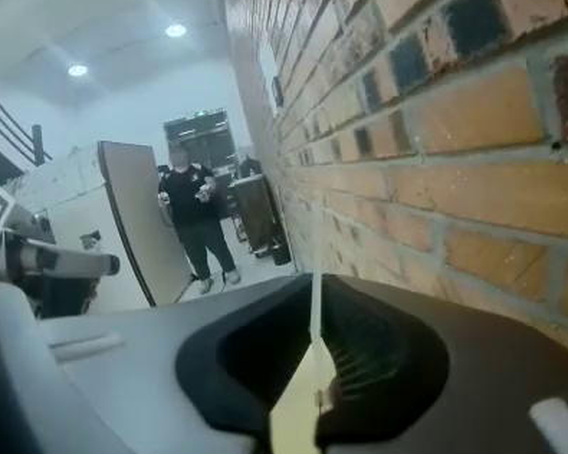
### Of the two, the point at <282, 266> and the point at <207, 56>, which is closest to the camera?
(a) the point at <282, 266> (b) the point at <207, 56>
(a) the point at <282, 266>

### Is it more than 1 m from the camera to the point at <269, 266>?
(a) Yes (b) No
(a) Yes

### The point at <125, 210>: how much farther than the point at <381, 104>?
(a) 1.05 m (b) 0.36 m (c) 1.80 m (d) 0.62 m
(c) 1.80 m

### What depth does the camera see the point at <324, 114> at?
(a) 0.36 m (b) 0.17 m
(a) 0.36 m

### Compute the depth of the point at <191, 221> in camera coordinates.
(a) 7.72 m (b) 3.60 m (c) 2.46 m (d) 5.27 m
(c) 2.46 m

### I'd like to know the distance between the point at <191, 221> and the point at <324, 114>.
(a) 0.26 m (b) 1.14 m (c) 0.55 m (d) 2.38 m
(d) 2.38 m

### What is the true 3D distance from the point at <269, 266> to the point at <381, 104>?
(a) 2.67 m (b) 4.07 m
(a) 2.67 m

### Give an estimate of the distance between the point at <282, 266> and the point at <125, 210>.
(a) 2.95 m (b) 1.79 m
(b) 1.79 m

